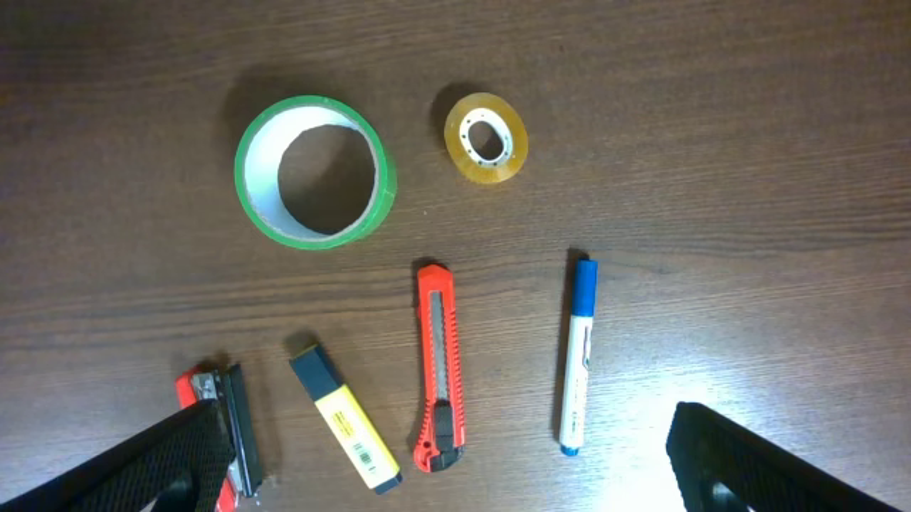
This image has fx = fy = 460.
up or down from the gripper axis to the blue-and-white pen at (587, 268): down
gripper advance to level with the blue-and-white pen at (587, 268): 20.9 centimetres
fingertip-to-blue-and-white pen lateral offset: 9.0 centimetres to the right
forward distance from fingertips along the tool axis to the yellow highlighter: 17.0 centimetres
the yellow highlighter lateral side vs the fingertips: left
